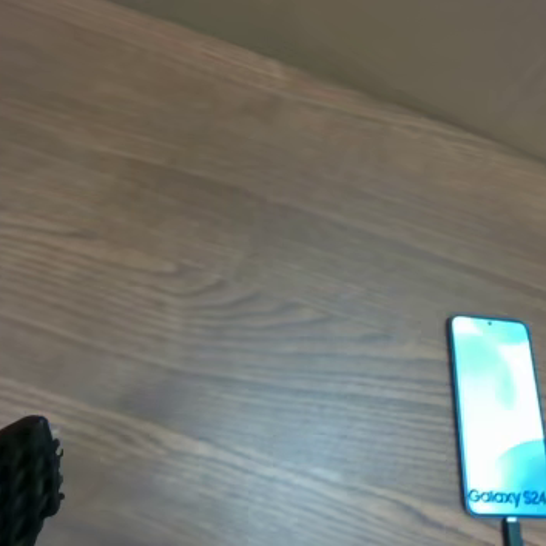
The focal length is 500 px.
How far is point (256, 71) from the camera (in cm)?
51.1
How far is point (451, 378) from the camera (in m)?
0.417
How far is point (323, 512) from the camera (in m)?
0.354
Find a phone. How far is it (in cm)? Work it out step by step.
Position in the image: (508, 485)
Opposite edges: (492, 318), (511, 516)
Size in pixels = sqrt((511 - 492)**2 + (516 - 318)**2) = 199 px
Physical size ~ 15.7 cm
Depth = focal length * physical size / size in pixels = 500 * 15.7 / 199 = 39.4 cm
